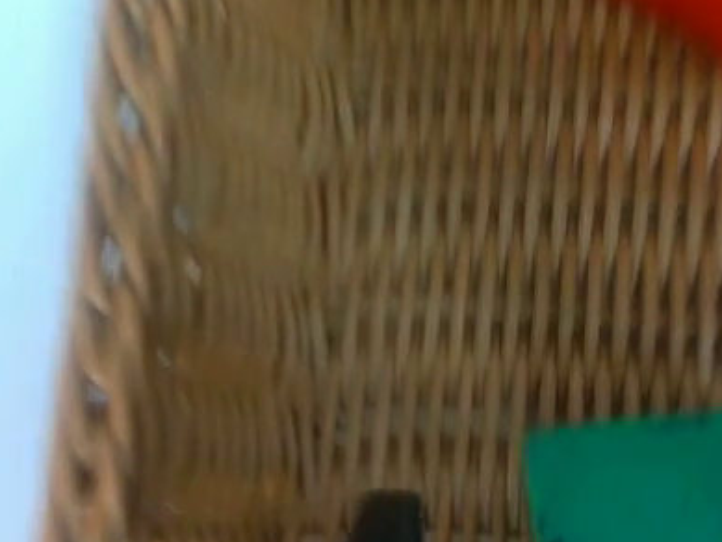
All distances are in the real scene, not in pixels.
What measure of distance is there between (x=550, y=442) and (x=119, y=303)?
7.2 cm

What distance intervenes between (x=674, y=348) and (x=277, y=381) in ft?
0.259

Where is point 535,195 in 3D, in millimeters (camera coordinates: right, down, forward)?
(36, -16, 235)

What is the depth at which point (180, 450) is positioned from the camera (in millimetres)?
193

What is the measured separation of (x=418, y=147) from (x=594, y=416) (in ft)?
0.221

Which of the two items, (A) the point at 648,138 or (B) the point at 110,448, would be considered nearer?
(B) the point at 110,448

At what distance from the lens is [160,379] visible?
189mm

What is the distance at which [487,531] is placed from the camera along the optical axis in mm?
224

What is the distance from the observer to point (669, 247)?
9.08 inches

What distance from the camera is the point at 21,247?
10.17 inches

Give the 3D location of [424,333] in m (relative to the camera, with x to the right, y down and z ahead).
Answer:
(0.013, 0.013, 0.232)

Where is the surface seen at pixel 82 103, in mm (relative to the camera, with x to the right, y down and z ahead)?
(-64, -39, 265)

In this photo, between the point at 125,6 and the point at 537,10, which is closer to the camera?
the point at 125,6

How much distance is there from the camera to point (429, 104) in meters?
0.243

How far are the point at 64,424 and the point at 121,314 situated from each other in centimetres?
1.9

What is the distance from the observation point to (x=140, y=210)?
18.8cm

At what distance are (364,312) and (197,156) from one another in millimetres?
53

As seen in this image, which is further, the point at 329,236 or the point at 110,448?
the point at 329,236

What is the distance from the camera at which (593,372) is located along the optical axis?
0.228m

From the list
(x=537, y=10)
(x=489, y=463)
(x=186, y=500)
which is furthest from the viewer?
(x=537, y=10)

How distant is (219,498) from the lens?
0.673 feet

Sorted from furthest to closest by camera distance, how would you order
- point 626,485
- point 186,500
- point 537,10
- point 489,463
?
point 537,10, point 489,463, point 186,500, point 626,485
